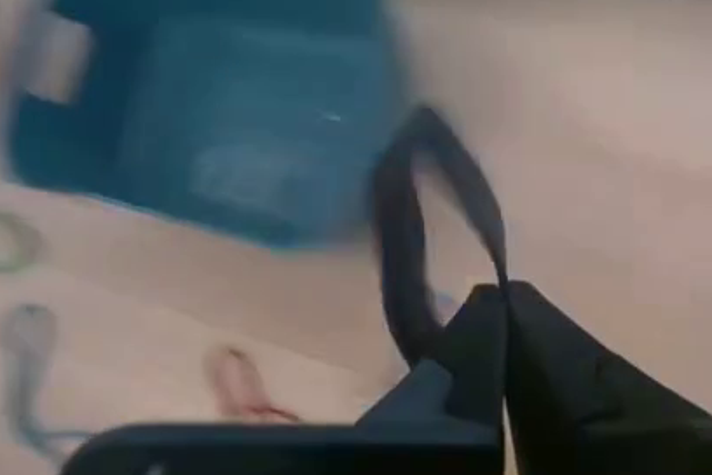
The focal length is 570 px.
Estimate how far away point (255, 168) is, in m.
0.334
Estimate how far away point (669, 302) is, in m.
0.270
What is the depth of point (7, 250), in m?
0.374
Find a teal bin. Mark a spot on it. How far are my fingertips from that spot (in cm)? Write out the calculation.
Where the fingertips would meet: at (491, 321), depth ≈ 10.9 cm
Teal bin: at (222, 130), depth ≈ 34.4 cm
Ahead = object depth − fingertip depth = 34.4 − 10.9 = 23.5 cm
Right of the fingertips ≈ -14.1 cm
Down from the fingertips ≈ -7.6 cm
Straight-line distance = √(ahead² + right² + down²) = √(23.5² + (-14.1)² + (-7.6)²) = 28.4 cm
